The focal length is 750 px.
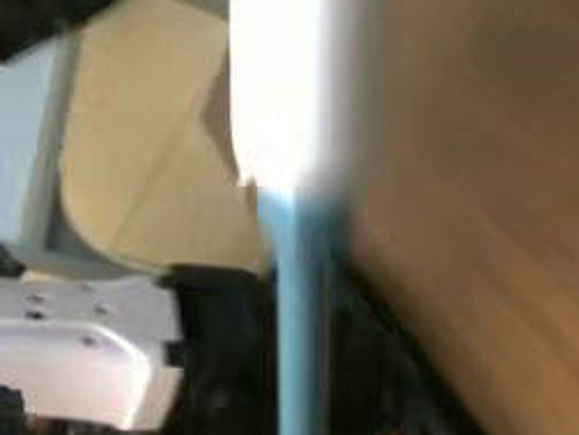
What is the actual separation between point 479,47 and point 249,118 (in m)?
0.410

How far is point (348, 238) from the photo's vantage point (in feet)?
1.909

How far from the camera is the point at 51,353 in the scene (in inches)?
13.62

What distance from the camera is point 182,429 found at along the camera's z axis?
1.252ft

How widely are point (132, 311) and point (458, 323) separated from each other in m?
0.194

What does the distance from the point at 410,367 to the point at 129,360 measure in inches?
6.81

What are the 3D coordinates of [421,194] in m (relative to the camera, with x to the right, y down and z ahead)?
(0.091, -0.016, 0.509)

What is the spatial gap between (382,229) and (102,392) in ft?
0.818

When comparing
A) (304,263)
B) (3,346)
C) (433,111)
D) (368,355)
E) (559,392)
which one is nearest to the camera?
(304,263)

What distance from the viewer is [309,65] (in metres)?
0.098

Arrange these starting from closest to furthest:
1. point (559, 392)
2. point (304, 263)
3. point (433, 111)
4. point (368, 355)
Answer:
point (304, 263) < point (559, 392) < point (368, 355) < point (433, 111)

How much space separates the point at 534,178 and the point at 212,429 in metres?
0.220

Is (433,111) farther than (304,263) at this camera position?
Yes

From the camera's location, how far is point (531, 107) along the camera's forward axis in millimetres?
431

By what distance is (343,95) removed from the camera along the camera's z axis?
100mm

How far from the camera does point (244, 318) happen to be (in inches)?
15.29

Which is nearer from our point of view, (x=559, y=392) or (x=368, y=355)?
(x=559, y=392)

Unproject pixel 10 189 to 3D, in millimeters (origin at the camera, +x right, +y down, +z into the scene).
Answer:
(-491, -51, 1352)

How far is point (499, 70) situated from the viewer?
46.3cm

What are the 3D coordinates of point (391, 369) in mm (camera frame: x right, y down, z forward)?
(61, 89, 450)

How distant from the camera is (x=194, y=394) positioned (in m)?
0.369

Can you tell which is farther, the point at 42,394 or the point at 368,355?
the point at 368,355

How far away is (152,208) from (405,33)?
1033 mm
